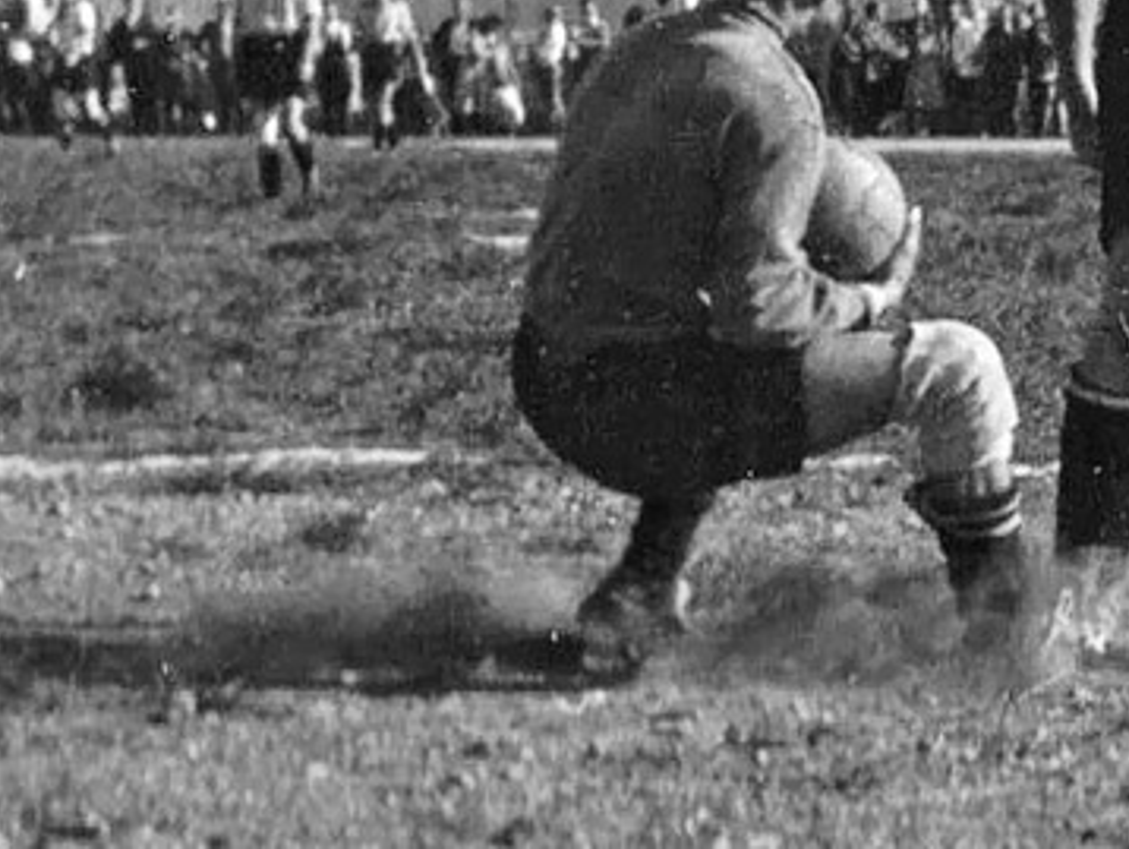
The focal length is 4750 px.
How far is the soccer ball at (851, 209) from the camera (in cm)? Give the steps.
Endpoints: (871, 149), (839, 280)
Actual span ~ 21.8 cm
Span in pixels = sqrt((871 - 839)**2 + (280 - 149)**2) = 135 px
Distance from the camera = focal length * actual span / span in pixels = 4750 * 21.8 / 135 = 767.0 cm
